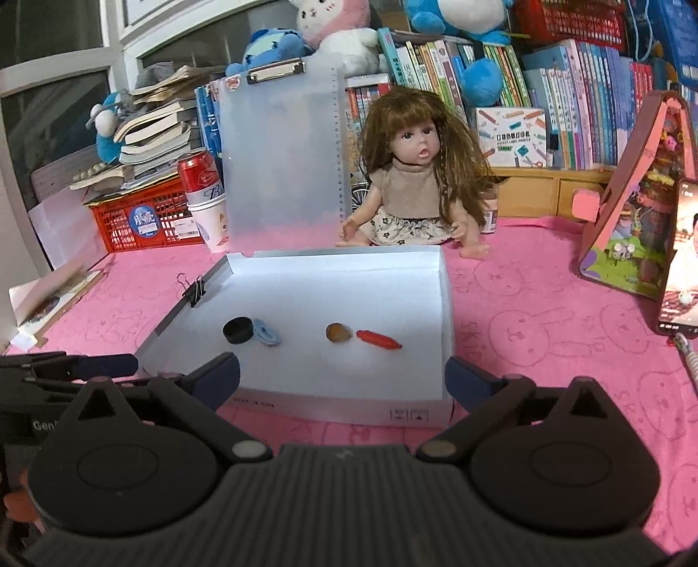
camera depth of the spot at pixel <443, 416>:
0.204 m
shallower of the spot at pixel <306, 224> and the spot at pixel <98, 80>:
The spot at pixel <306, 224>
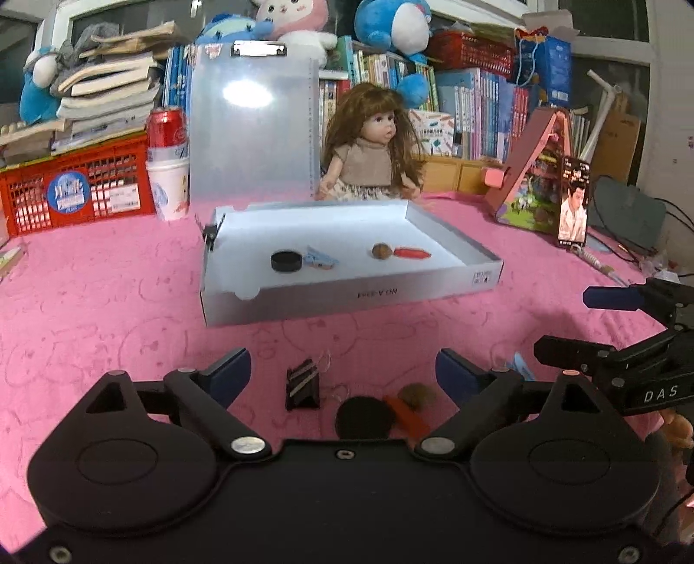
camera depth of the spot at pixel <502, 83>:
0.651 m
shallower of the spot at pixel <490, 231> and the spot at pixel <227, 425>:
The spot at pixel <227, 425>
